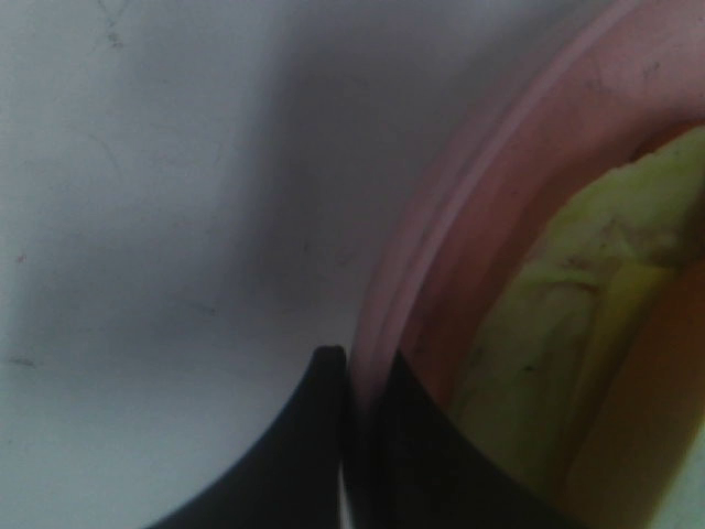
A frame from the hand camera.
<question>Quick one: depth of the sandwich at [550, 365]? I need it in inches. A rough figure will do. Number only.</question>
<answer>4</answer>
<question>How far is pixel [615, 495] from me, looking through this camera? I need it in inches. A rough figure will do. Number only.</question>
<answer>4</answer>
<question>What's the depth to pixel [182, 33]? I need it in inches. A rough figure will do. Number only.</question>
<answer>5</answer>
